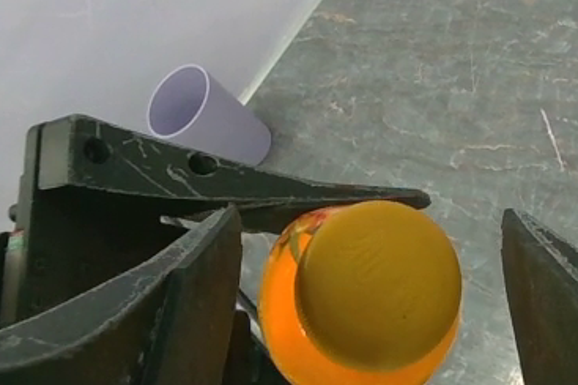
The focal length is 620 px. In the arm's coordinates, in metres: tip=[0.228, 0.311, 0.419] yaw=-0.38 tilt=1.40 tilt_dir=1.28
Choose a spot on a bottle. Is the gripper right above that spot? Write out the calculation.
Bottle: at (363, 281)
Spot straight below the gripper: (396, 239)
Gap right in the image: about -0.009 m
Gap up in the image: about -0.010 m
Image right, in the arm's axes = (cos(yaw), sin(yaw)) = (cos(-0.38), sin(-0.38)) = (0.929, -0.371)
Image up, in the arm's axes = (-sin(yaw), cos(yaw)) = (0.371, 0.929)
Move = gap right * image right + gap up * image up = -0.009 * (0.929, -0.371) + (-0.010) * (0.371, 0.929) = (-0.012, -0.006) m
New position = tip + move = (0.228, 0.311) + (-0.012, -0.006) = (0.216, 0.305) m
Distance to move = sqrt((-0.012)^2 + (-0.006)^2) = 0.013 m
Lined up (within 0.02 m)? 0.013 < 0.02, so yes
